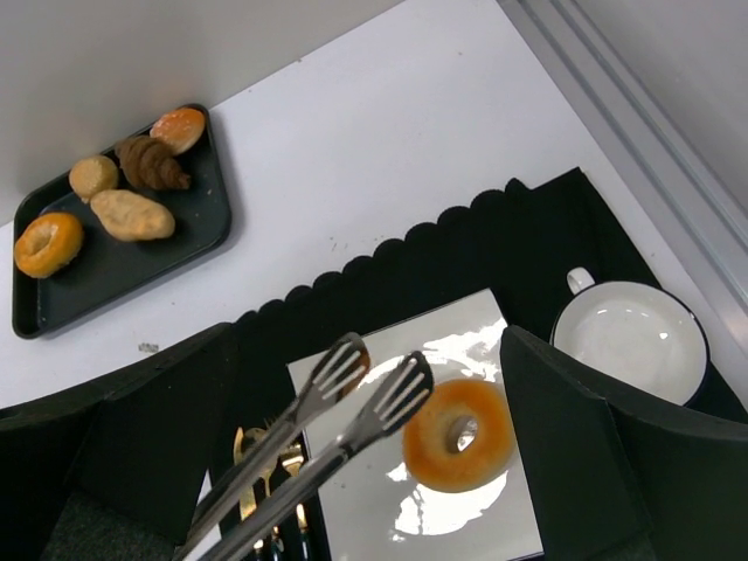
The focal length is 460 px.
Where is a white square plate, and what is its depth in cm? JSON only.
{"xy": [382, 514], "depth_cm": 39.1}
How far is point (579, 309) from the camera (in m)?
0.369
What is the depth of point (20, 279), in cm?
62.7
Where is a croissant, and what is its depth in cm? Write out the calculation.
Position in the image: (146, 163)
Edge pixels: (129, 138), (166, 189)
Size in pixels = sqrt((166 - 129)**2 + (189 - 138)**2) = 63 px
Real size ~ 7.9 cm
Depth = focal length * real size / size in pixels = 460 * 7.9 / 63 = 57.7 cm
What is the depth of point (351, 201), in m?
0.525
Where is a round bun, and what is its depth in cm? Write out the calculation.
Position in the image: (448, 470)
Edge pixels: (446, 382), (467, 490)
Size in pixels = sqrt((467 - 446)**2 + (490 - 382)**2) = 110 px
Real size ~ 8.4 cm
Depth = focal length * real size / size in pixels = 460 * 8.4 / 110 = 35.1 cm
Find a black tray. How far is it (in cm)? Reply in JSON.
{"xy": [110, 268], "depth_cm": 60.8}
